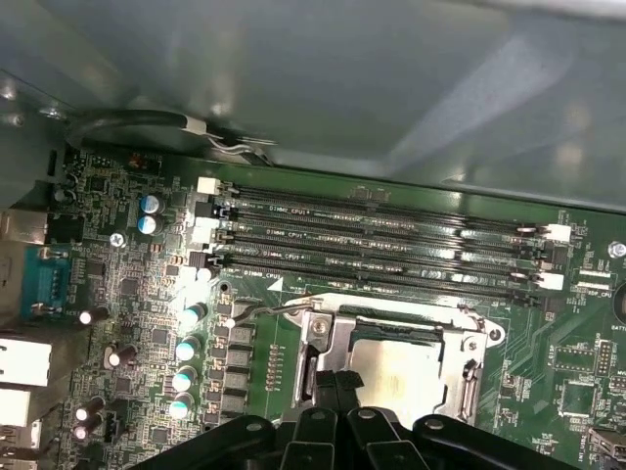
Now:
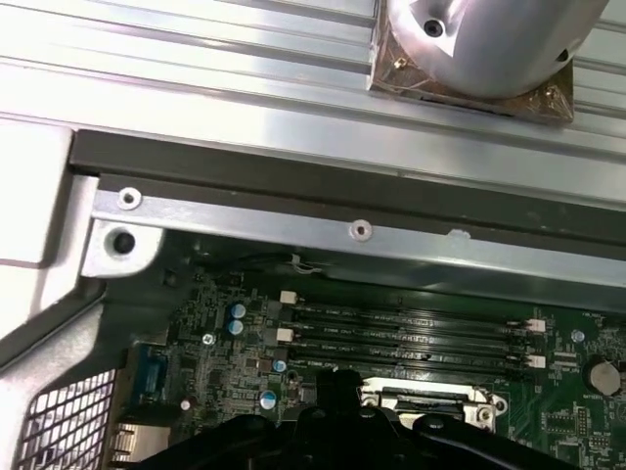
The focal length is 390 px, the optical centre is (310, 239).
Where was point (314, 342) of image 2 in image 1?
[253, 246]
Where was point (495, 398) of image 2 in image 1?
[489, 325]
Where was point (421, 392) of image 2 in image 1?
[389, 313]
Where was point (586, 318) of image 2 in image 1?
out of view
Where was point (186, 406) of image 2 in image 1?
[86, 318]
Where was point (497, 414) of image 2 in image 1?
[489, 345]
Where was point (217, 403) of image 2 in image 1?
[133, 317]
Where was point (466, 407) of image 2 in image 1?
[447, 335]
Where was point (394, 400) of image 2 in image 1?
[352, 322]
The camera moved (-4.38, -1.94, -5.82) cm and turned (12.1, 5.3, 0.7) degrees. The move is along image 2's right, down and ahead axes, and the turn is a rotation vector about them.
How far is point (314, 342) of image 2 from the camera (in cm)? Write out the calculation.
In image 1: (253, 246)
Lens distortion: small
Corrected for the turn = (253, 246) rotated by (-12.1, -5.3, -0.7) degrees = (214, 332)
Parallax in x = 214 - 314 = -100 px
Pixels from centre = 214 - 310 = -96 px
Depth = (focal length · move right - pixels from centre · move ahead) / parallax = (390 · (-4.38) - (-96) · (-5.82)) / (-100) = (-1708.2 - 558.72) / (-100) = -2266.92 / (-100) = 22.7 cm
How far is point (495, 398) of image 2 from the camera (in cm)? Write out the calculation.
In image 1: (489, 325)
Lens distortion: small
Corrected for the turn = (489, 325) rotated by (-12.1, -5.3, -0.7) degrees = (459, 410)
Parallax in x = 459 - 495 = -36 px
Pixels from centre = 459 - 310 = 149 px
Depth = (focal length · move right - pixels from centre · move ahead) / parallax = (390 · (-4.38) - 149 · (-5.82)) / (-36) = (-1708.2 - (-867.18)) / (-36) = -841.02 / (-36) = 23.4 cm
